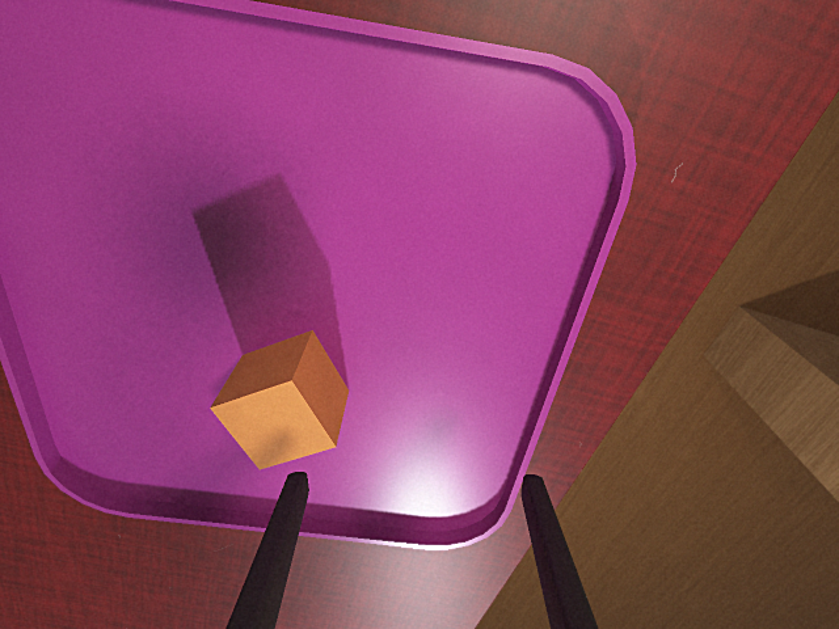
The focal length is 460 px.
If the end effector should aim straight at the spot at pixel (623, 160), what in-plane move is needed? Measure in cm. Format: JSON Positive means left and up.
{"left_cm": -7.8, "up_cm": 8.8}
What is the distance that the fingertips are from the spot at pixel (468, 171)? Measure in cm. Format: JSON
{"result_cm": 11.9}
In the direction the fingers point, how far is the block ahead of the jaws? Measure in cm. Format: JSON
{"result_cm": 4.6}
Is the tray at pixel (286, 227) beyond where the jaws end up after a 10cm advance along their pointing direction? Format: JSON
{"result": false}
I need to line up with the tray. How far sideways? Measure in cm. Format: JSON Use signs: + is left.
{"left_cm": 5.5}
How do I reposition the tool tip sideways and up or down so it's aimed at the spot at pixel (36, 503)? Measure in cm. Format: JSON Positive means left and up.
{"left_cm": 23.9, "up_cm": -12.2}
